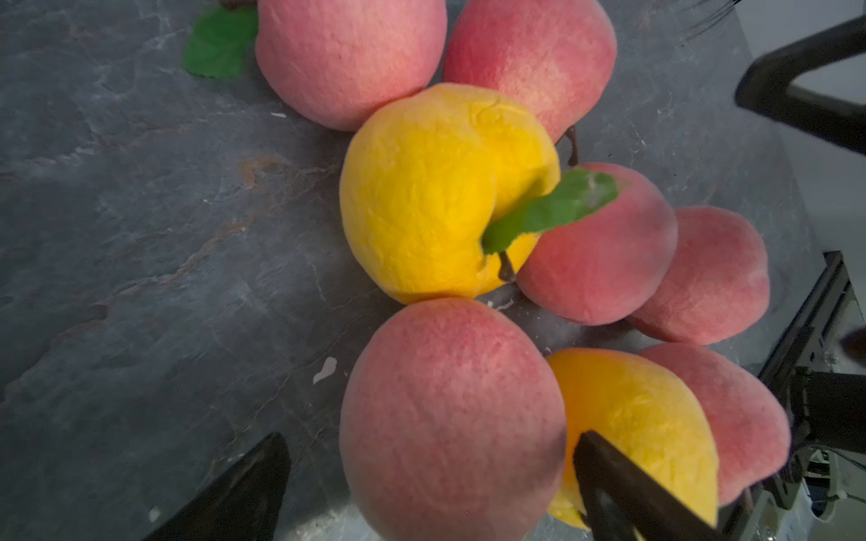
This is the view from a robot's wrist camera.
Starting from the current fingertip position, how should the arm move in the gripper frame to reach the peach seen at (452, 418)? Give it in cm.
right 0.5 cm / up 2.5 cm / back 1.1 cm
